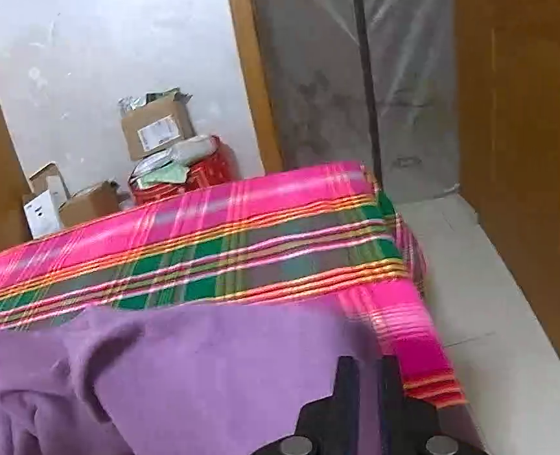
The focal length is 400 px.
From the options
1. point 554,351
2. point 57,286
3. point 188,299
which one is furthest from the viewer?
point 554,351

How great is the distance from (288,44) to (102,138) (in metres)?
0.77

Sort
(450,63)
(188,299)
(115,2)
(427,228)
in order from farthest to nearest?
(427,228), (450,63), (115,2), (188,299)

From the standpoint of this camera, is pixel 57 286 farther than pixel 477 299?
No

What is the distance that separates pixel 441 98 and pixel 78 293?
148.2 centimetres

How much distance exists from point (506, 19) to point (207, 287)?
3.472ft

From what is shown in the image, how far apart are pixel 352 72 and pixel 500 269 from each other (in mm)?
941

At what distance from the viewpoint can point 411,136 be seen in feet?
5.13

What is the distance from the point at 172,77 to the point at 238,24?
0.935ft

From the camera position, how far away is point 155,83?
1.28 metres

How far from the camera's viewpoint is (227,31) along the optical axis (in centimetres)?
120.1

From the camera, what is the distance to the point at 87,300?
463mm

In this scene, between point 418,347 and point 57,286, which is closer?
point 418,347

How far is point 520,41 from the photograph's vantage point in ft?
2.76

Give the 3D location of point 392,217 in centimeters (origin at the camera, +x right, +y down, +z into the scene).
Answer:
(13.2, -1.3, 45.5)

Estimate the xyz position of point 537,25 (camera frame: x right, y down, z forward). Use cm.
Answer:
(59.7, -52.6, 73.9)

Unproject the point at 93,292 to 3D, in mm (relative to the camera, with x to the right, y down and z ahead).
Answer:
(-249, 78, 477)

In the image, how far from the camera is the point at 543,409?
78.4 centimetres

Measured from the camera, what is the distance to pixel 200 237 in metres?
0.53

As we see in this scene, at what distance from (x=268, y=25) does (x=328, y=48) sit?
24.3cm

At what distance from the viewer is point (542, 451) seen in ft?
2.26

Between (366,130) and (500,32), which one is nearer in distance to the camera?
(500,32)

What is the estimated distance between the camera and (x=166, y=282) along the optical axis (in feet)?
1.47
